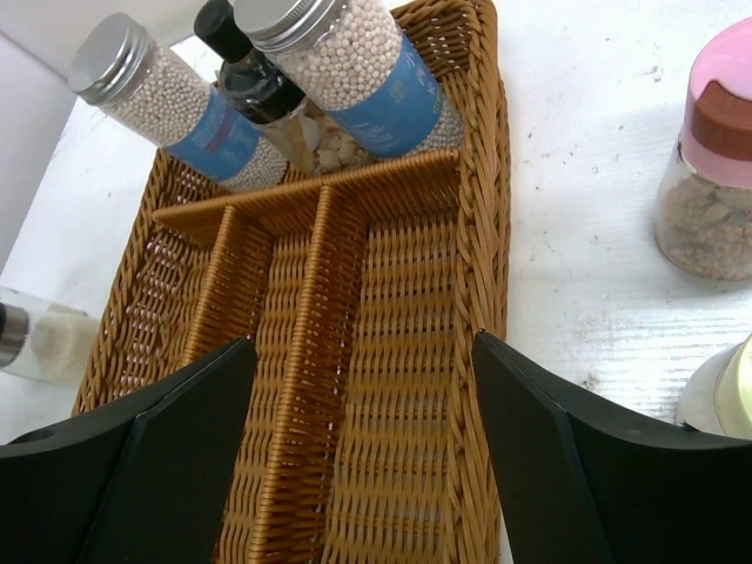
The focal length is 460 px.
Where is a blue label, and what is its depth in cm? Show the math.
Location: (397, 116)
Opposite edges: (360, 142), (429, 71)
Apparent size = sqrt((429 - 360)^2 + (142 - 71)^2) = 99 px
Real size: about 5.4 cm
Distance from the camera = focal length * real size / apparent size = 460 * 5.4 / 99 = 25.1 cm
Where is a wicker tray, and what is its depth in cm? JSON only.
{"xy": [361, 276], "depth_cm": 30.9}
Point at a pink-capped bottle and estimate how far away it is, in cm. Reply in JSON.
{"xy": [703, 214], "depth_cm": 18.4}
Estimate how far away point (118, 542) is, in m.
0.07
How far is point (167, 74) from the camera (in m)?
0.29
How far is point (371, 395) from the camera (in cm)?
27.5
